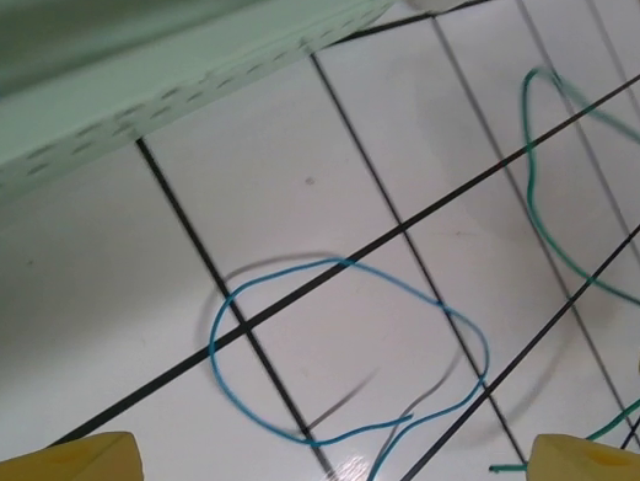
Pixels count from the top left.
> From the wrist camera view, how far is the pale mint perforated plastic basket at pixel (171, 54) from the fingertips?
Close to 0.10 m.
